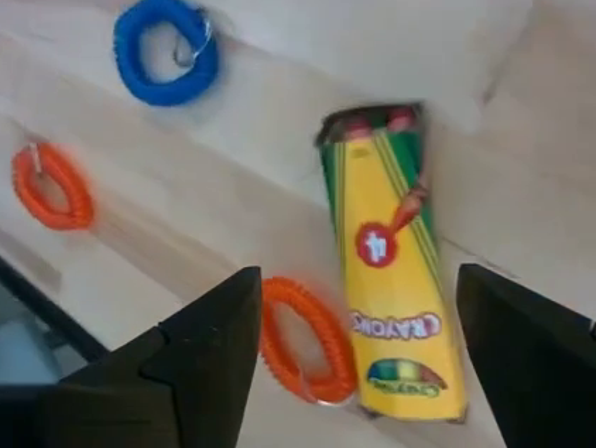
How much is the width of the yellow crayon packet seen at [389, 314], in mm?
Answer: About 33 mm, judging by the image.
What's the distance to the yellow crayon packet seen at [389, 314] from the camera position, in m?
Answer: Close to 0.149 m.
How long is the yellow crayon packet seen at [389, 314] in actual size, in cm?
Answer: around 10.5 cm
